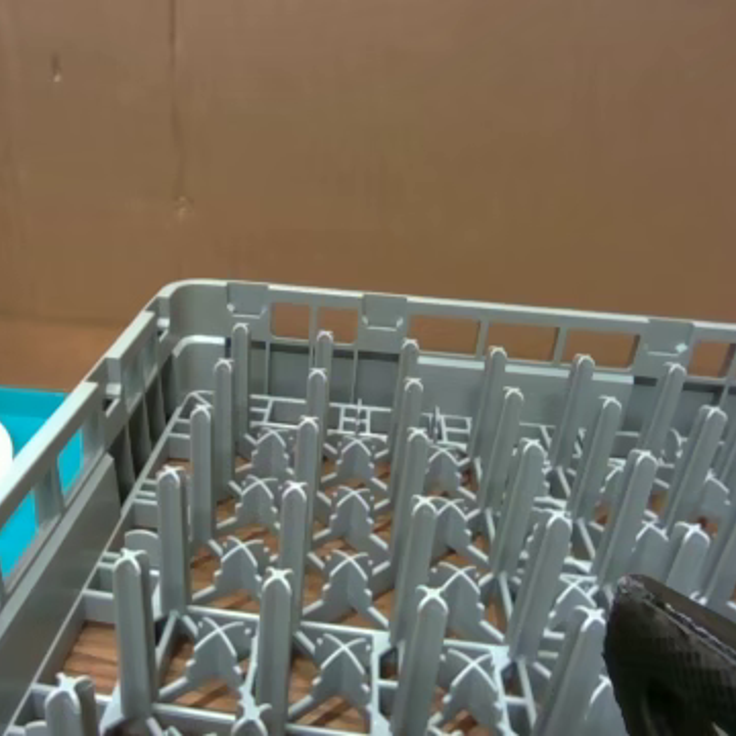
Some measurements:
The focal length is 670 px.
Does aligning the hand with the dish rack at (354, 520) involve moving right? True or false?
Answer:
true
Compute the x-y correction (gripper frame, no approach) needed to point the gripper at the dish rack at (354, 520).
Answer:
3.6 centimetres to the right, then 15.7 centimetres down
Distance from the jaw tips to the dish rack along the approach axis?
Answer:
approx. 22.4 centimetres
